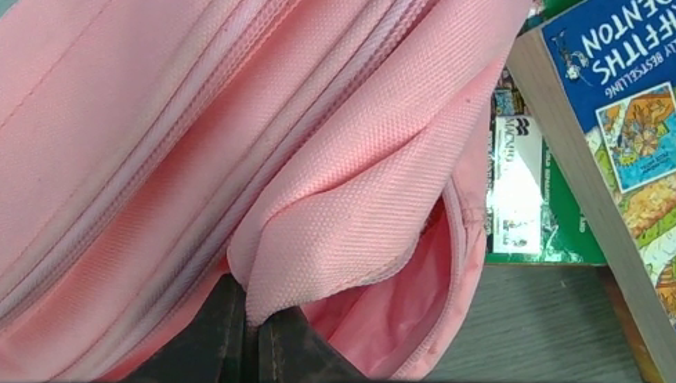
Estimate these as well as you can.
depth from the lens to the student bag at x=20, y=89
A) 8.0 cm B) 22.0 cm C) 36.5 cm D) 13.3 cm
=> D) 13.3 cm
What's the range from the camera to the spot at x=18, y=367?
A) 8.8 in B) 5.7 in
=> B) 5.7 in
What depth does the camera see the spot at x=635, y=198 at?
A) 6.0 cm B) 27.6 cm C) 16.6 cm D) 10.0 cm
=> B) 27.6 cm
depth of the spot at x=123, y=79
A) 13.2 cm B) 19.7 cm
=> A) 13.2 cm
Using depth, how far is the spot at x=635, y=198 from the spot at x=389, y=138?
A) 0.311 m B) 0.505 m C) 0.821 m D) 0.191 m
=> D) 0.191 m
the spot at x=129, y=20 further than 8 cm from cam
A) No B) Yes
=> B) Yes
